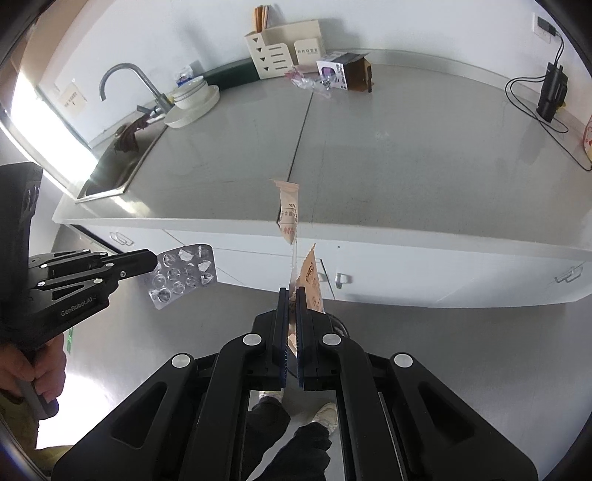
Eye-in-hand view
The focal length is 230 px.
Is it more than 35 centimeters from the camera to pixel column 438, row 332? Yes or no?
yes
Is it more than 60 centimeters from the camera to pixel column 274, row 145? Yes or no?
no
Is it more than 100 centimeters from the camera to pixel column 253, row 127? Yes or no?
no
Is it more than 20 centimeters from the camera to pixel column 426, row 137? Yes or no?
yes
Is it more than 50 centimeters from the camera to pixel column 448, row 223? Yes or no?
no
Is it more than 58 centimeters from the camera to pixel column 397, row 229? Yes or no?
no
